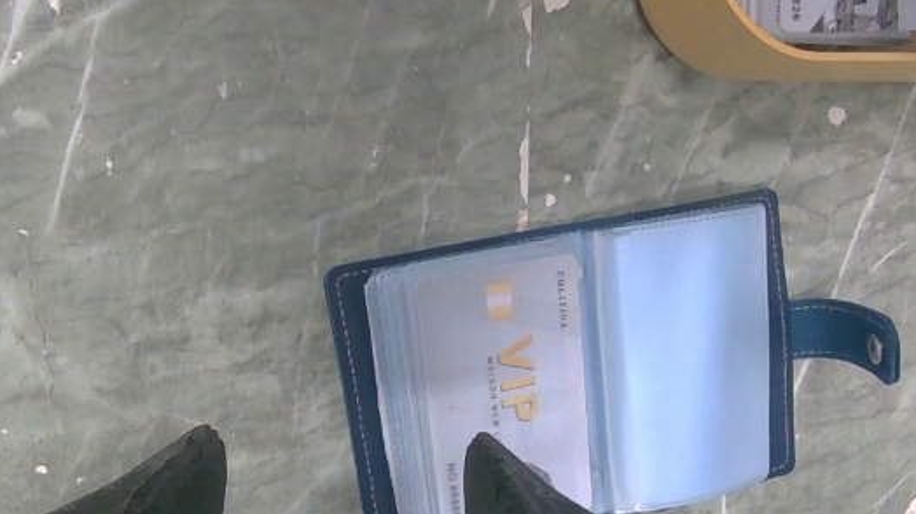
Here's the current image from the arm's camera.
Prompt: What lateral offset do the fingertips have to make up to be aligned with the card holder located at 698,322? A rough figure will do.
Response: 111 millimeters right.

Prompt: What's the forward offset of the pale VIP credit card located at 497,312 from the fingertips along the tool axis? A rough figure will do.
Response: Roughly 73 millimeters.

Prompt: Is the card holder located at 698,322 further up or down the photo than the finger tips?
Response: Up.

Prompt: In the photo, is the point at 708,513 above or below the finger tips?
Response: Below.

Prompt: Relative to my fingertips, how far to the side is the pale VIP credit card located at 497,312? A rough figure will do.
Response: 43 millimeters right.

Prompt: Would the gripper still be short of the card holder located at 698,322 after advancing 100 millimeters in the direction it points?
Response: No.

